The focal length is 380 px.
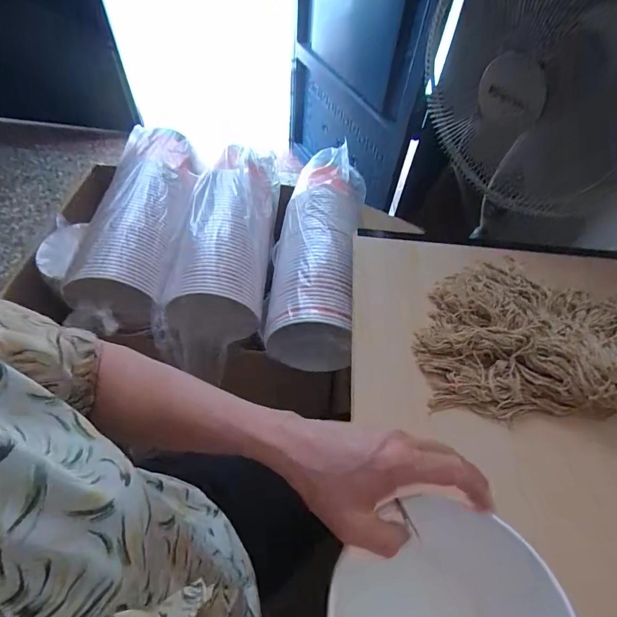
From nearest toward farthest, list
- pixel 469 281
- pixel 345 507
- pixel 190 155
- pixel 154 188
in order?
pixel 345 507 < pixel 469 281 < pixel 154 188 < pixel 190 155

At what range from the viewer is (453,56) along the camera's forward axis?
1023mm

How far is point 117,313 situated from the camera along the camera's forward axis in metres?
0.686

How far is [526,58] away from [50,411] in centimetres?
131.5

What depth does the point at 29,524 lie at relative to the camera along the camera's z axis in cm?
17.7

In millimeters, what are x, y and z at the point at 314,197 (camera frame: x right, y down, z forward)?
(11, -227, 782)

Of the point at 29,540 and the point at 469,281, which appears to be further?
the point at 469,281

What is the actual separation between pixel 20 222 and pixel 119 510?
1848 mm

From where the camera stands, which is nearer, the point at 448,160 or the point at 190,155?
the point at 190,155

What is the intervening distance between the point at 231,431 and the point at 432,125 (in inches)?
45.78

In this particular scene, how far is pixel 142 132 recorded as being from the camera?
922 millimetres

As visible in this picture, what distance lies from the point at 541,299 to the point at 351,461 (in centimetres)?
45.1

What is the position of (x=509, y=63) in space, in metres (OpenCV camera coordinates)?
(0.549, -0.668, 1.041)

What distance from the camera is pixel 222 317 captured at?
0.691 m

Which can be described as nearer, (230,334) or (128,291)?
(128,291)

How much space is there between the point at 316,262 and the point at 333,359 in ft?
0.583

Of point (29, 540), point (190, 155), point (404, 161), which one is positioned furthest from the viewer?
point (404, 161)

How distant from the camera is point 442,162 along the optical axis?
1292mm

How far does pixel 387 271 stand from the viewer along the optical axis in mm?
626

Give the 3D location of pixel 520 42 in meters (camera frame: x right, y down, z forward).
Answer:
(0.555, -0.697, 1.000)

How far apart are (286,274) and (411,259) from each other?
217mm

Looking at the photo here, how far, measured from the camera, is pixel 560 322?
0.541m

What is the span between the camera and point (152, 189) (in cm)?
76.4
